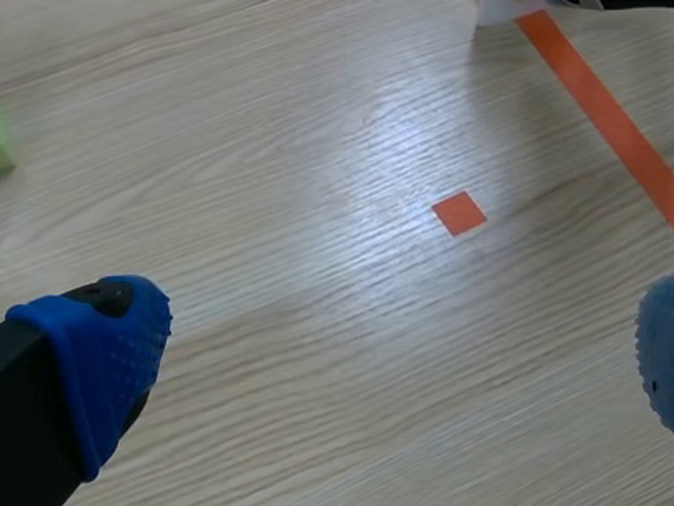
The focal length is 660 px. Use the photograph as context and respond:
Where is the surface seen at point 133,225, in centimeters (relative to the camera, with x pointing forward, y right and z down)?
(32.1, -9.9, -1.3)

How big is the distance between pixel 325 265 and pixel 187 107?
0.118 meters

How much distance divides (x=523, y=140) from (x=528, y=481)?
17.0 cm

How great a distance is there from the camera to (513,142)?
0.338 metres

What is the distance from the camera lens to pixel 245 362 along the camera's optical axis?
11.39 inches

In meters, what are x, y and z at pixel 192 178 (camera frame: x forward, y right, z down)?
(0.331, -0.072, -0.037)

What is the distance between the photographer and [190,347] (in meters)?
0.293

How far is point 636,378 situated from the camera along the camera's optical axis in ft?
0.927

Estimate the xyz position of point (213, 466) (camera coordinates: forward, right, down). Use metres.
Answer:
(0.270, -0.051, 0.089)

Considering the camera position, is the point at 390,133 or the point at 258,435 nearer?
the point at 258,435

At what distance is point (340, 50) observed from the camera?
366mm

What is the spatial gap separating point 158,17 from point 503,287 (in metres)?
0.245

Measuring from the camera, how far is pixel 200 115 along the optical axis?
34.8cm

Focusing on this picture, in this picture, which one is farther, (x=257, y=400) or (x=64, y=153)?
(x=64, y=153)

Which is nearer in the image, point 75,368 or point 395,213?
point 75,368

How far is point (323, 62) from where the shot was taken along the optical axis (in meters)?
0.362

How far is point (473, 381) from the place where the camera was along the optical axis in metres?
0.284

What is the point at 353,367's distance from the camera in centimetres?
28.8

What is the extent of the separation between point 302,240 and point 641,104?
197 millimetres

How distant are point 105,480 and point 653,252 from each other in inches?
10.56

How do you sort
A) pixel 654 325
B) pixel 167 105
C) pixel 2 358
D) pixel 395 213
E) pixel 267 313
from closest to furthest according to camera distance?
1. pixel 2 358
2. pixel 654 325
3. pixel 267 313
4. pixel 395 213
5. pixel 167 105

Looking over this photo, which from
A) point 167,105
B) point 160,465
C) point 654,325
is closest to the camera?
point 654,325

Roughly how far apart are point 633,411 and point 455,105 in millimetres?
176
